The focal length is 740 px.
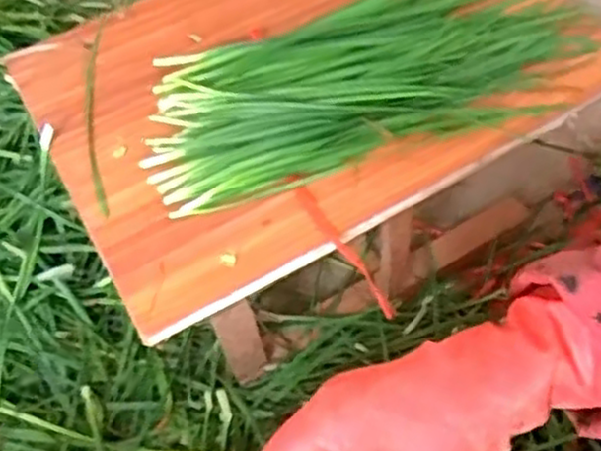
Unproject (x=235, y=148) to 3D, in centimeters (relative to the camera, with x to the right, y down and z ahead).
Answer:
(-5.7, -6.8, 66.6)

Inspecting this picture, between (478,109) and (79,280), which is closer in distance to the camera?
(478,109)

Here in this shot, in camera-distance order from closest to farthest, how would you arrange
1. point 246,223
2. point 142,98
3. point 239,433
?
point 246,223 < point 142,98 < point 239,433

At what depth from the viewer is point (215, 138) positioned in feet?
2.193

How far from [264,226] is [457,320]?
1.046 feet

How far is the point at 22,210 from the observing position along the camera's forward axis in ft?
2.892

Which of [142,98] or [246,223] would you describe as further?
[142,98]

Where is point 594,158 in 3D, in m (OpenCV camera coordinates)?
(0.403, -0.092, 0.975)

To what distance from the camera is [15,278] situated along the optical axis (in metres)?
0.852

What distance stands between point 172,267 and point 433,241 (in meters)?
0.391

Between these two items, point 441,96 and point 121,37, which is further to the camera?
point 121,37

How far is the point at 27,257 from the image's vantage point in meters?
0.860

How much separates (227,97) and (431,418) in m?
0.450

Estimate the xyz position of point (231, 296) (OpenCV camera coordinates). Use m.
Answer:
(-0.056, 0.058, 0.615)

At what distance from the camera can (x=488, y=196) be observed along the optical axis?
3.198 ft

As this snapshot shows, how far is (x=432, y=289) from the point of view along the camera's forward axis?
901mm

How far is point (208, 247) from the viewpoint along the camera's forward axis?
2.110 feet

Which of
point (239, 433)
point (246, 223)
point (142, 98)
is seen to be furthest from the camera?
point (239, 433)

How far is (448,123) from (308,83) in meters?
0.135

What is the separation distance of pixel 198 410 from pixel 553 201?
522 millimetres

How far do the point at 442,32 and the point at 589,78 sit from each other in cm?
15.4

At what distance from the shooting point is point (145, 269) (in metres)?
0.634

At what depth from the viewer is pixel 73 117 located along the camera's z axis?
0.746 m
